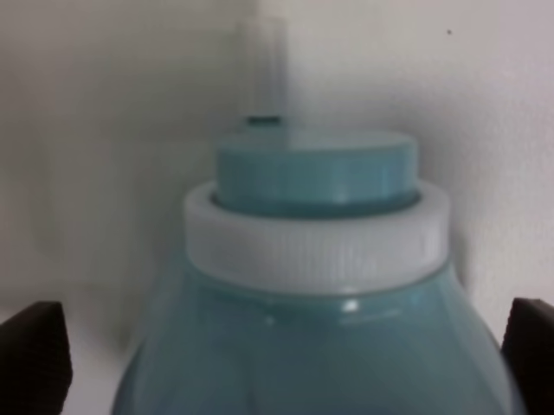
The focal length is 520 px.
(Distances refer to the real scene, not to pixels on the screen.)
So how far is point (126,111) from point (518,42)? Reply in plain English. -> It's about 93 mm.
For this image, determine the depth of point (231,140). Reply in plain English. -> Roughly 129 mm.
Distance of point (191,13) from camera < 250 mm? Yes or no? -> Yes.
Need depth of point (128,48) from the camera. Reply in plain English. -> Approximately 121 mm.
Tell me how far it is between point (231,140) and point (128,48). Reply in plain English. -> Just about 31 mm.
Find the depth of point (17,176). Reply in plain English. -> Roughly 127 mm.
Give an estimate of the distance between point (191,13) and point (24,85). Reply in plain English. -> roughly 42 mm
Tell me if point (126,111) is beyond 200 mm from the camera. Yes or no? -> No.
